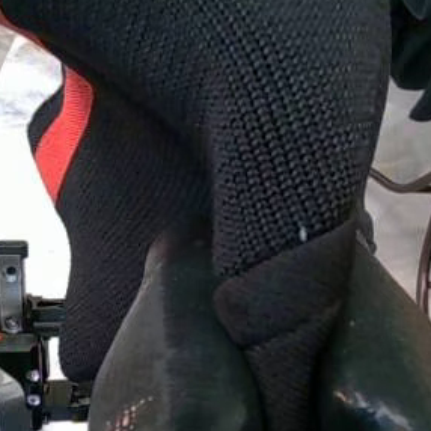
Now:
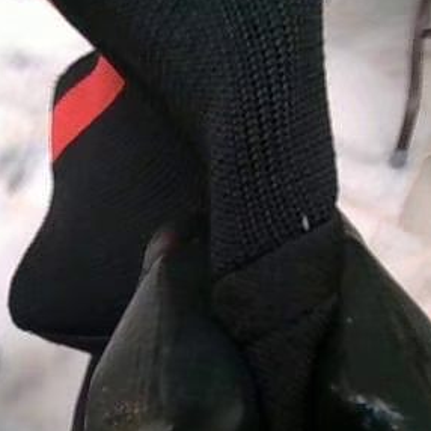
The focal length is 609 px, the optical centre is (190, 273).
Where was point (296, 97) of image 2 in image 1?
on the gripper
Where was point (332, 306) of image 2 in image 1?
on the gripper
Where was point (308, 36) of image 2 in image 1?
on the gripper
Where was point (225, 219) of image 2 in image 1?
on the gripper
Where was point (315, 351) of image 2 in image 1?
on the gripper
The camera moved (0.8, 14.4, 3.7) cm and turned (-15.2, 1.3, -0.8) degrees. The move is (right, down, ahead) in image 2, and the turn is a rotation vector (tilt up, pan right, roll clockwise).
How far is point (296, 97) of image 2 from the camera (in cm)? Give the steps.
Match in image 1: it moves with the camera, so can't triangulate
Depth ≈ 6.2 cm
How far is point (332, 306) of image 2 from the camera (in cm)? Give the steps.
Match in image 1: it moves with the camera, so can't triangulate
Depth ≈ 6.1 cm
